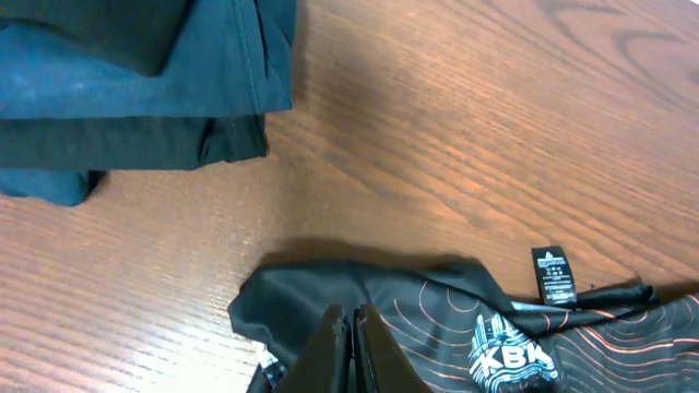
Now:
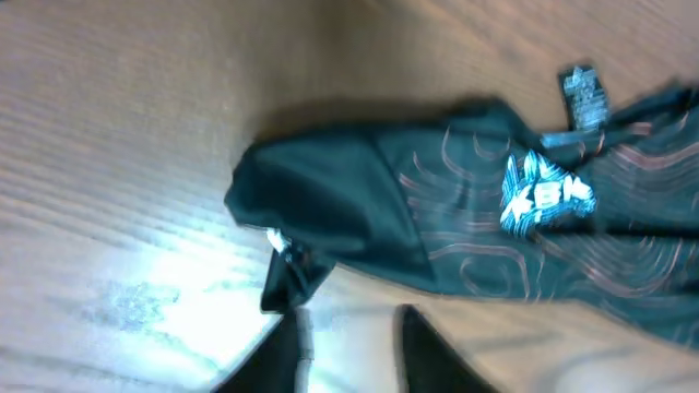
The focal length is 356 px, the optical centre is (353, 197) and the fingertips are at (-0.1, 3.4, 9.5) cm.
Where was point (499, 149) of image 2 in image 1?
[470, 307]
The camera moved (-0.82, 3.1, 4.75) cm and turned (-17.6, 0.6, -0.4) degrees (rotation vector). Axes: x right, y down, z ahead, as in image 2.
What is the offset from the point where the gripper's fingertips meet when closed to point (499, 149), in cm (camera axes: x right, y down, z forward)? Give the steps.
Match in image 1: (470, 307)
Lens distortion: small
With the camera's turn undone = (470, 307) rotated by (17.6, -0.6, 0.4) degrees = (460, 195)
Shift in y = 195 - 149 = 46 px
Pixels from centre = 195 - 197 = -2 px
Depth = (focal length × move down - pixels from centre × move ahead) / shift = (356 × 3.1 - (-2) × 4.75) / 46 = (1103.6 - (-9.5)) / 46 = 1113.1 / 46 = 24.2 cm
Right of the camera = (x - centre x) × depth / focal length = (499 - 353) × 24.2 / 356 = 9.9 cm
Down from the camera = (y - centre y) × depth / focal length = (149 - 197) × 24.2 / 356 = -3.3 cm
From the fingertips = (right, down, depth) - fingertips = (9.9, -3.3, 24.2) - (-0.1, 3.4, 9.5) = (10.0, -6.7, 14.7) cm
Between the fingers? no
